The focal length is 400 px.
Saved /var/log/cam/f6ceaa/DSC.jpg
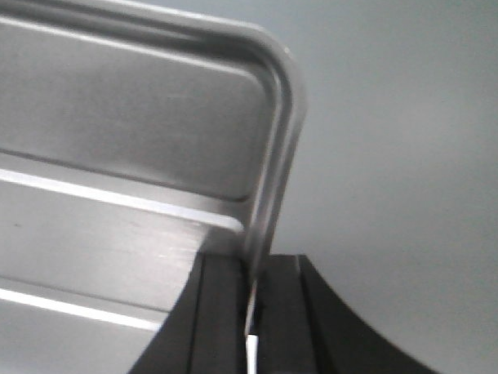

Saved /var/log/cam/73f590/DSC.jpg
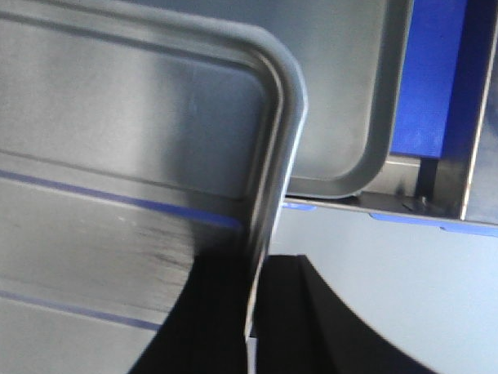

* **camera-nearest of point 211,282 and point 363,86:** Point 211,282.
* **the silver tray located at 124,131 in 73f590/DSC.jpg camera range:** 115 millimeters.
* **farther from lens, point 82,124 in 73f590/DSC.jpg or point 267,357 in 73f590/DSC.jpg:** Point 82,124 in 73f590/DSC.jpg.
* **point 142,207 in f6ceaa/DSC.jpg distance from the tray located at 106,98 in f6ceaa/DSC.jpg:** 33 millimeters.
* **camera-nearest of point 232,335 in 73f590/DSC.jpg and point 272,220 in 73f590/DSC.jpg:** Point 232,335 in 73f590/DSC.jpg.
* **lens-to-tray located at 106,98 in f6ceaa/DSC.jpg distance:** 111 millimeters.
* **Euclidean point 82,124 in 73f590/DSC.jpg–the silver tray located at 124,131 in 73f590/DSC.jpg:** 13 millimeters.
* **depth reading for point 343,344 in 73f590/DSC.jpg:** 69 millimeters.
